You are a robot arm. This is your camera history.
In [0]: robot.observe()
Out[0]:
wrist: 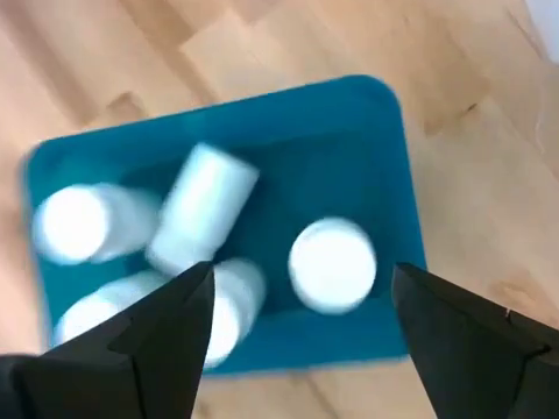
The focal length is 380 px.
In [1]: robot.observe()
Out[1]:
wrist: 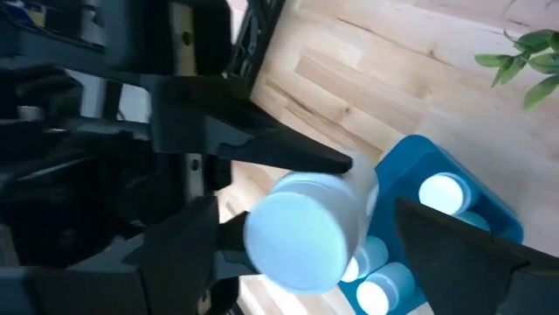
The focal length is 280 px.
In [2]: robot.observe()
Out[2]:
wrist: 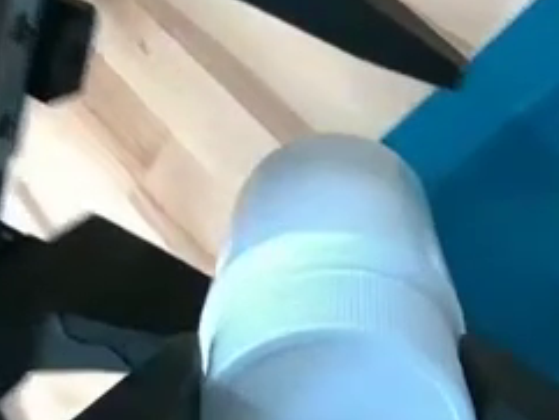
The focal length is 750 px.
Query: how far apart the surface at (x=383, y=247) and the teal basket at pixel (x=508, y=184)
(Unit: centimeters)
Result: Roughly 25.4 centimetres
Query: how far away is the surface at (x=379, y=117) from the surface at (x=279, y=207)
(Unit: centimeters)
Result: Roughly 27.0 centimetres
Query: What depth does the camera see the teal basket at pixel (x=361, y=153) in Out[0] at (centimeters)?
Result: Roughly 22.9 centimetres
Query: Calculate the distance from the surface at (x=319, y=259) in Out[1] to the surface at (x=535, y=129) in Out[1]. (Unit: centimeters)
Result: Roughly 28.4 centimetres
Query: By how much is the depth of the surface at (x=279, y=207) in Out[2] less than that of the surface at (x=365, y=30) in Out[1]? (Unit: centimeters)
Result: 25.3 centimetres
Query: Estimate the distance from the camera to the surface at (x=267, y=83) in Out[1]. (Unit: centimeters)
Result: Roughly 50.2 centimetres
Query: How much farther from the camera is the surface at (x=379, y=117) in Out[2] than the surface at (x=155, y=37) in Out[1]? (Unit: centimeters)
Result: 26.4 centimetres
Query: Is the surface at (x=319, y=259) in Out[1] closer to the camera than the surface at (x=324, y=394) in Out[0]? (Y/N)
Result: Y
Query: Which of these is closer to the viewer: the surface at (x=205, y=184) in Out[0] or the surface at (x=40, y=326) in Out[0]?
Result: The surface at (x=205, y=184) in Out[0]
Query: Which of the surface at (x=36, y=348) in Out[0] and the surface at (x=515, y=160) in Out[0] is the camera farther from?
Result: The surface at (x=36, y=348) in Out[0]
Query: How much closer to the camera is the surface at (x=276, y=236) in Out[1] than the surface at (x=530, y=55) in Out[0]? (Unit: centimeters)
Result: 12.7 centimetres
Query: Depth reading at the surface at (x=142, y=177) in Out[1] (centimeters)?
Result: Roughly 12.9 centimetres
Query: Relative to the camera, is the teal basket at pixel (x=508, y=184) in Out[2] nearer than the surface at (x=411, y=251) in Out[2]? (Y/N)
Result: N
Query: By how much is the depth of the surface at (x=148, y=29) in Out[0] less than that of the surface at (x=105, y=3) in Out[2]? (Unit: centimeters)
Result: 24.4 centimetres
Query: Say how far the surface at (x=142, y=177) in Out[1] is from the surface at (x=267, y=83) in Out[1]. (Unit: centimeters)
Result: Roughly 40.2 centimetres
